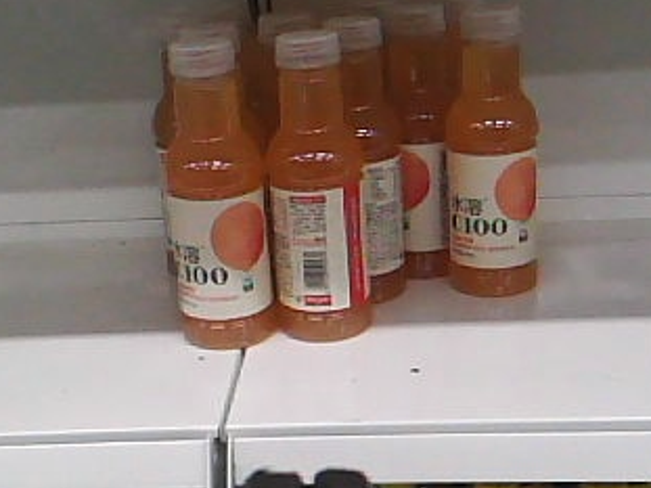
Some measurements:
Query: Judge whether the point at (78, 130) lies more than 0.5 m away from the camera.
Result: yes
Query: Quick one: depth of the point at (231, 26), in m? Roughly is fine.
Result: 0.66 m
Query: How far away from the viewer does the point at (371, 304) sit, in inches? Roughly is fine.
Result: 27 in
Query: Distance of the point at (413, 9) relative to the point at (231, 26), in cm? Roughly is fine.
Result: 14 cm
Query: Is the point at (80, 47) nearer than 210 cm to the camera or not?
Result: yes
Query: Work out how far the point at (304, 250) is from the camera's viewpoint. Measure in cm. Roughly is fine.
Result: 66 cm
